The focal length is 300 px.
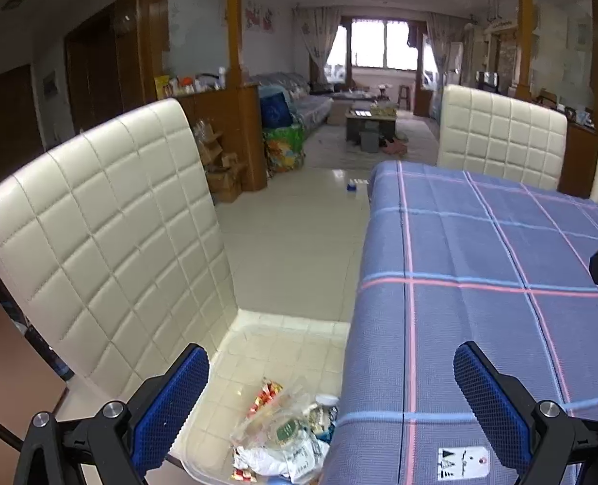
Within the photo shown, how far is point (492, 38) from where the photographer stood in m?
2.948

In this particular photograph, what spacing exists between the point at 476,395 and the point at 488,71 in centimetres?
499.8

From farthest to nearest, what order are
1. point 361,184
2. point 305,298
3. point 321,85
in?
point 321,85, point 361,184, point 305,298

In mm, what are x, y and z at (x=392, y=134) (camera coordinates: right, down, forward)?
(1013, -1231, 3093)

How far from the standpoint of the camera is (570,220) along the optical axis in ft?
1.361

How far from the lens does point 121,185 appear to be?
35.9cm

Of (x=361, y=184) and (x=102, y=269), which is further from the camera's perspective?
(x=361, y=184)

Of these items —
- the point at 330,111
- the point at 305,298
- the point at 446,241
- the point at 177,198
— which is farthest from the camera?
the point at 330,111

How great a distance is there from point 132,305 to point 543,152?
0.993 m

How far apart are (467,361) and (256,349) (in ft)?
1.886

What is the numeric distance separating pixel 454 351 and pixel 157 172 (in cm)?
45.4

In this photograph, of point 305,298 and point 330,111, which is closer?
point 305,298

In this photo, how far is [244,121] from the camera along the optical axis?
2.073 m

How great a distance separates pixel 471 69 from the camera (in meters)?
3.776

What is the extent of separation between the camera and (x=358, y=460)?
16.5 cm

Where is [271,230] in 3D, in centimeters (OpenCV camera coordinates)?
(-17.5, -7.4, 188.6)

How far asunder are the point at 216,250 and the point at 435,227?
39.9cm

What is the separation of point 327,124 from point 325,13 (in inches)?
106.36

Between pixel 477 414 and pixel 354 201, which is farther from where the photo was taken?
pixel 354 201

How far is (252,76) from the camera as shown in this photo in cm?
379.3

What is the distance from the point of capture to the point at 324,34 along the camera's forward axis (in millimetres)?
4840

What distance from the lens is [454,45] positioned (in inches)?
162.27

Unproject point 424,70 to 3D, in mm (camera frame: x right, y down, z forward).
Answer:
(2310, -3398, 4743)
